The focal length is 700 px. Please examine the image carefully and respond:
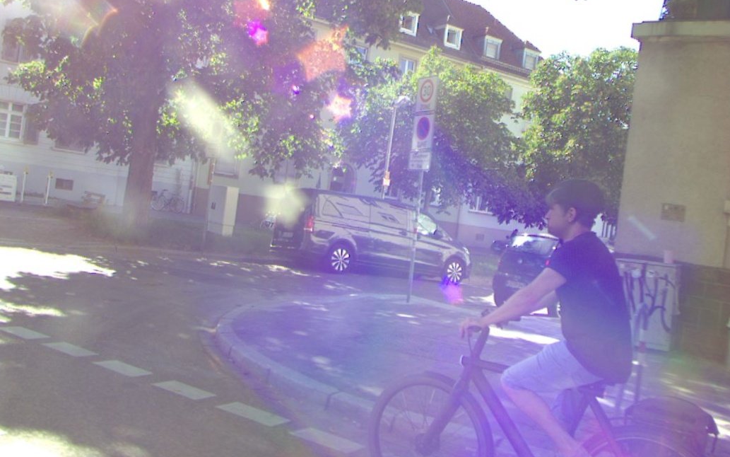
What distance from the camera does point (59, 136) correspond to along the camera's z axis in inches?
720

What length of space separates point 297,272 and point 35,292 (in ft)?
23.4

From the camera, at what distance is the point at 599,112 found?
1085 inches

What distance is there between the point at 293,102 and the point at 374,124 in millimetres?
6342

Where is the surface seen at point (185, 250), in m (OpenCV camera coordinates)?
(-4.23, 0.49, 16.42)

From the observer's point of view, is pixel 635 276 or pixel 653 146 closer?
pixel 635 276

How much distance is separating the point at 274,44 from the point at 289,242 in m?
5.23

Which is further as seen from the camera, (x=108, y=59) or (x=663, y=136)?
(x=108, y=59)

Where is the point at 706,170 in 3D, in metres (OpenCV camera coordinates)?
(4.33, -0.71, 8.83)

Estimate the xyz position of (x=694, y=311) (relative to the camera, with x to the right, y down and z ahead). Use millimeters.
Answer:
(4144, 1005, 8806)

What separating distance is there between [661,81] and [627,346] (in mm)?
6965

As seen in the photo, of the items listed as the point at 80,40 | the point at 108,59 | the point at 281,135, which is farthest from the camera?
the point at 281,135

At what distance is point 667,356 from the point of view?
316cm

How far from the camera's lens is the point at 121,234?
16132 mm

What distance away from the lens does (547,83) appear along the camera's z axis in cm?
2942

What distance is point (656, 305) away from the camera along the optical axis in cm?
317

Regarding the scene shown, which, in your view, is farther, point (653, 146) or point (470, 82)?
point (470, 82)

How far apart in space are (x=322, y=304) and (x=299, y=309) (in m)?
0.90

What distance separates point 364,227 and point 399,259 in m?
1.23

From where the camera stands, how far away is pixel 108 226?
1663cm

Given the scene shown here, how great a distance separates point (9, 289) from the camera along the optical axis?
8.78 metres

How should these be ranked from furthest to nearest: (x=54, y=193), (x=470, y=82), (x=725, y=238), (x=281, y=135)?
(x=54, y=193), (x=470, y=82), (x=281, y=135), (x=725, y=238)

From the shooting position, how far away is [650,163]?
9.16 metres
